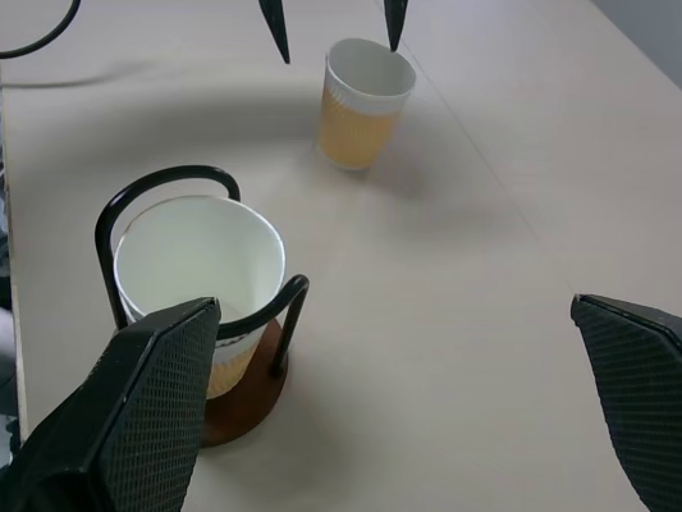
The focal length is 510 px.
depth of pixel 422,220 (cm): 44
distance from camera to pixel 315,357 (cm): 34
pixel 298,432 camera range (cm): 31
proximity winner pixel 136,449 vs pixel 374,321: pixel 136,449
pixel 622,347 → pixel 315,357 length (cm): 27
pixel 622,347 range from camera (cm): 9
